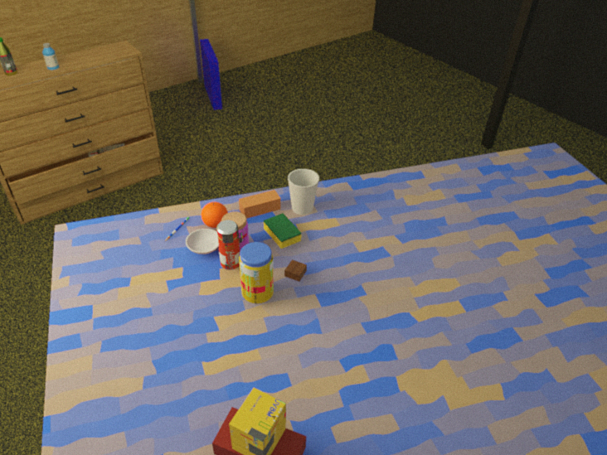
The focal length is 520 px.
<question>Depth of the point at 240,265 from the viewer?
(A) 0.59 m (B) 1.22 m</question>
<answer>B</answer>
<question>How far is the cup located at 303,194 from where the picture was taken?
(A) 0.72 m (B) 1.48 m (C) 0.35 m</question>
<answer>B</answer>
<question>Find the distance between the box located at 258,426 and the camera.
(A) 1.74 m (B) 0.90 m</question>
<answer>B</answer>
